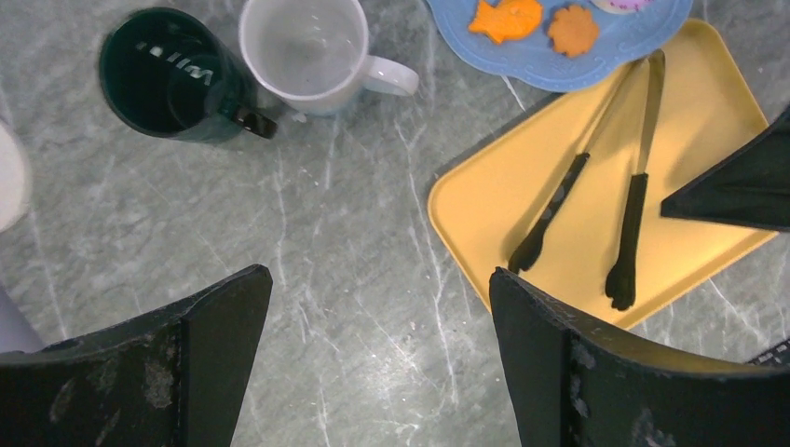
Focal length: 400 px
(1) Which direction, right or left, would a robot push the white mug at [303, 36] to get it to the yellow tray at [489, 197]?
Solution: right
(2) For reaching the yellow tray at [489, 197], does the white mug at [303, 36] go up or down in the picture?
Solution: down
